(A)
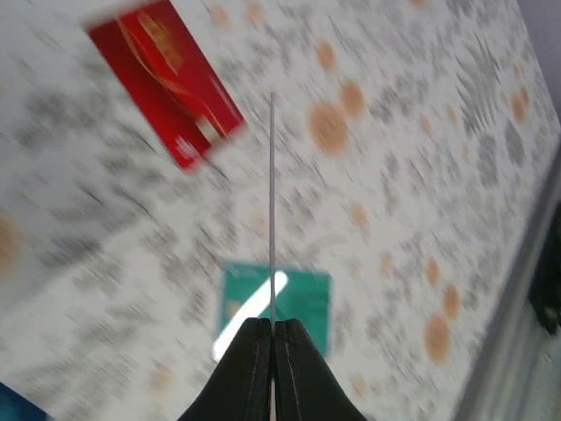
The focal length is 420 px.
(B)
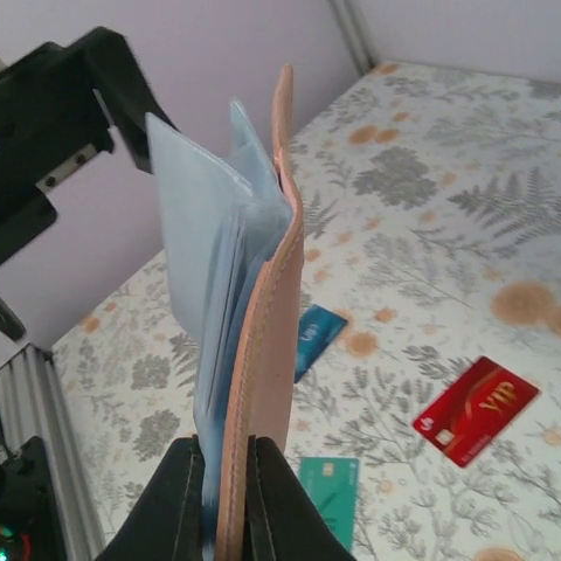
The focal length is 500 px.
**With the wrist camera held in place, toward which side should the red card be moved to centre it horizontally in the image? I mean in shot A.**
Right

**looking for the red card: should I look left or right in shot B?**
Right

